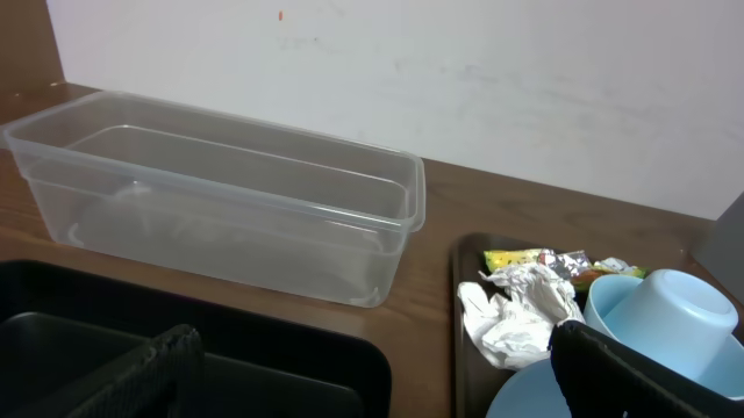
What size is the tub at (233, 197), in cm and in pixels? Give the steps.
Actual size ≈ 29.3 cm
Opposite edges: (11, 152), (409, 235)
Size in the image = sqrt((409 - 11)^2 + (235 - 152)^2) = 407 px
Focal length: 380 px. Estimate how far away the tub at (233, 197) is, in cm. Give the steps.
Depth = focal length * actual size / size in the image = 380 * 29.3 / 407 = 27.4 cm
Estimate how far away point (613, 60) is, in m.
0.52
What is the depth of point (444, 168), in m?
0.59
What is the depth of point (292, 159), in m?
0.39
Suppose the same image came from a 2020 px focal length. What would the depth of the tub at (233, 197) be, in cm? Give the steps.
Depth = focal length * actual size / size in the image = 2020 * 29.3 / 407 = 145.4 cm
